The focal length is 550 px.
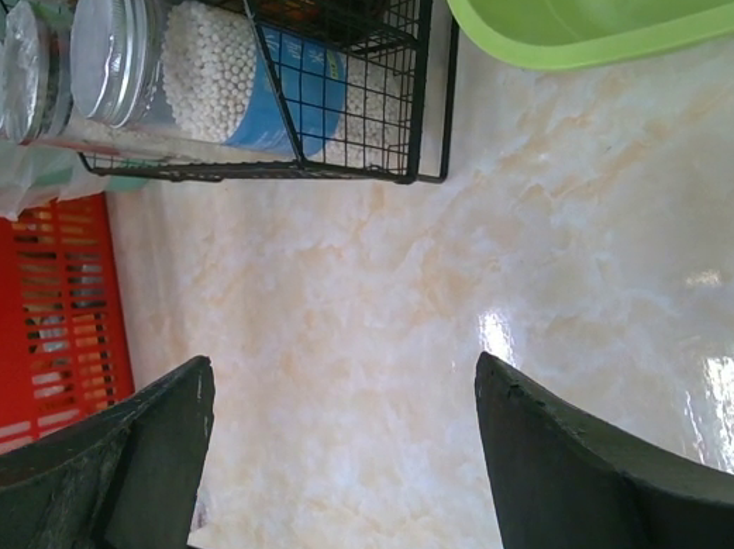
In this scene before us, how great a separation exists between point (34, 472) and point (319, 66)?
22.8 cm

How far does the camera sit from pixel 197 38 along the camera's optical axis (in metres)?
0.226

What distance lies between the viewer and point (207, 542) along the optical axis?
547mm

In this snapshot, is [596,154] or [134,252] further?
[134,252]

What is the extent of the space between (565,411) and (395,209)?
263 mm

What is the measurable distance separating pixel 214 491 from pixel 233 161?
0.363 m

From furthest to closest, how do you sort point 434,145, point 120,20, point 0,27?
point 0,27, point 434,145, point 120,20

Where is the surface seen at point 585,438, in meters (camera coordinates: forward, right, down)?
(0.089, 0.035, 0.027)

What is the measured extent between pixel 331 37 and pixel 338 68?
26mm

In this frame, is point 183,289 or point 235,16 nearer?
point 235,16

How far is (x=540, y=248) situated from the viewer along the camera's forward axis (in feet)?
0.945

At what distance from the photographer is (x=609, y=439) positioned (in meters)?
0.089

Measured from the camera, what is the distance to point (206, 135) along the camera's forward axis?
0.250 meters

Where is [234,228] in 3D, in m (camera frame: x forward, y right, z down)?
(0.488, -0.117, -0.040)

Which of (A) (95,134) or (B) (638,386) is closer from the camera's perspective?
(B) (638,386)

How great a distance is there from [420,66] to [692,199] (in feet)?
0.470

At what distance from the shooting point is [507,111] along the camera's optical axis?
0.980 feet

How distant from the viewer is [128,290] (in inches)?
25.65

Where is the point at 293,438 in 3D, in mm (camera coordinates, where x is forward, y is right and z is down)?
(442, -59, 133)

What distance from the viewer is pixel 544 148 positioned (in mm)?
285

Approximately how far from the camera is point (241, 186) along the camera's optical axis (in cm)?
47.8

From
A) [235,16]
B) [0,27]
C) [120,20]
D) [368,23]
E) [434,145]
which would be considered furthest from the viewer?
[0,27]

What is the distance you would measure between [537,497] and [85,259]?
66.1 cm
